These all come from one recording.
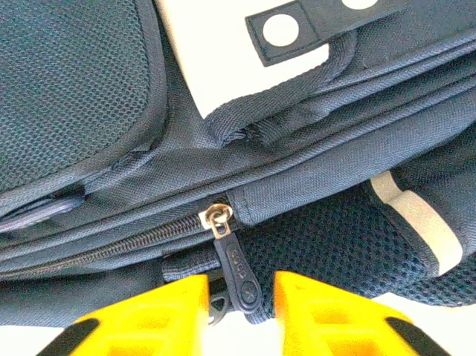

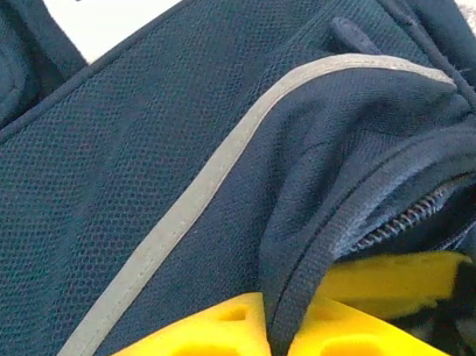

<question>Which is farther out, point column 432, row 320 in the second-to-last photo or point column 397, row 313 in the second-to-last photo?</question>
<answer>Point column 432, row 320 in the second-to-last photo</answer>
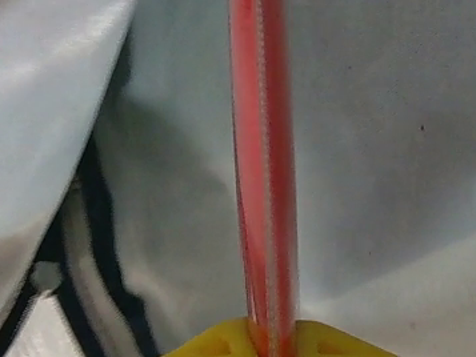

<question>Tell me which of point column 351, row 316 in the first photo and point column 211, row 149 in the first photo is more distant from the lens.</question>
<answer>Point column 211, row 149 in the first photo</answer>
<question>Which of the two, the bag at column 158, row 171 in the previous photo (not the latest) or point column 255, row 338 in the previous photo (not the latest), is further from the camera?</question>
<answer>The bag at column 158, row 171 in the previous photo (not the latest)</answer>
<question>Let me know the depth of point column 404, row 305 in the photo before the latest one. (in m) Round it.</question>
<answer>0.16 metres</answer>
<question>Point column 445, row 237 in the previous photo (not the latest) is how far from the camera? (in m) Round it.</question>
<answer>0.17 metres</answer>
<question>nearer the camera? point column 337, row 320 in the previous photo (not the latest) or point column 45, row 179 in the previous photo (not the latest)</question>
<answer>Point column 337, row 320 in the previous photo (not the latest)</answer>
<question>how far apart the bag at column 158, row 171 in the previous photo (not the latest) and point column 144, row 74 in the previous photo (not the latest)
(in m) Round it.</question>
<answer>0.04 metres</answer>
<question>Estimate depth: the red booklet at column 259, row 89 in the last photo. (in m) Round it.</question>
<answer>0.08 metres</answer>
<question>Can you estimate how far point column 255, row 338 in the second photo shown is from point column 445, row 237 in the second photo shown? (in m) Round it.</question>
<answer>0.13 metres</answer>
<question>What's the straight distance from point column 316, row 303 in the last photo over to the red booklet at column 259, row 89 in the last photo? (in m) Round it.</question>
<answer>0.11 metres</answer>
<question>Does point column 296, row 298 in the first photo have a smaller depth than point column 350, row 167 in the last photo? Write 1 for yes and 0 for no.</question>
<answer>1</answer>
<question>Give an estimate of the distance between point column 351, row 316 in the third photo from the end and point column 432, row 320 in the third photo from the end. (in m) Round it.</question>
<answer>0.14 metres</answer>
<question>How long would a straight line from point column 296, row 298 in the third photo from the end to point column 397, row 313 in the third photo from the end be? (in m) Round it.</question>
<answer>0.02 metres</answer>
